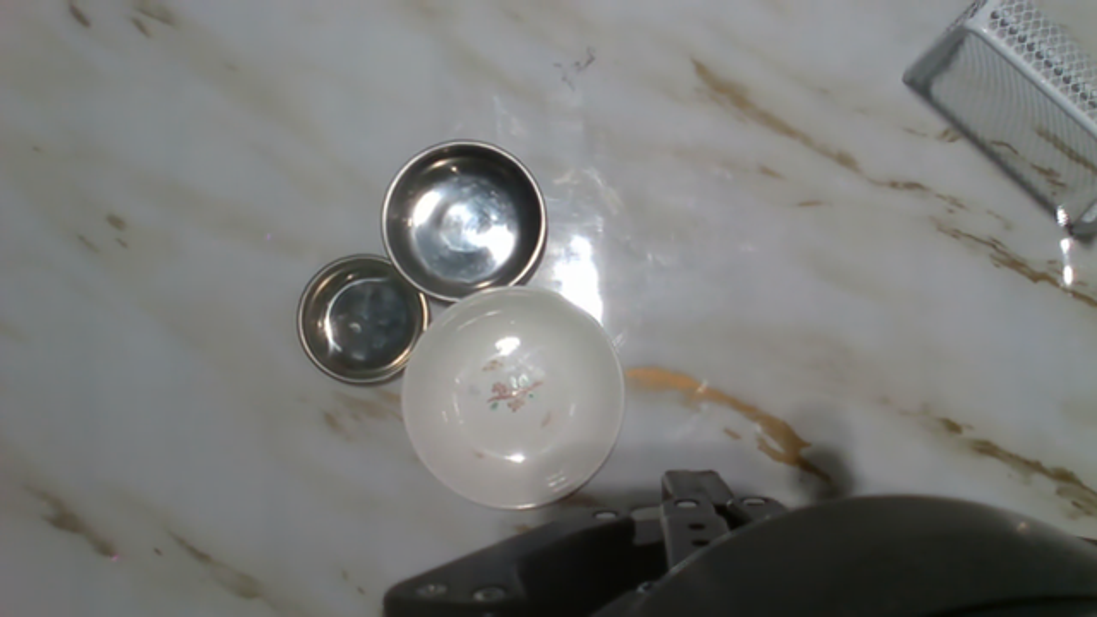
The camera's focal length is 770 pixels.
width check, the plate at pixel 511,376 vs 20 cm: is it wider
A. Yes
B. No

B. No

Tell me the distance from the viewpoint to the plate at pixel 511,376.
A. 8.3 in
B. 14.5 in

B. 14.5 in

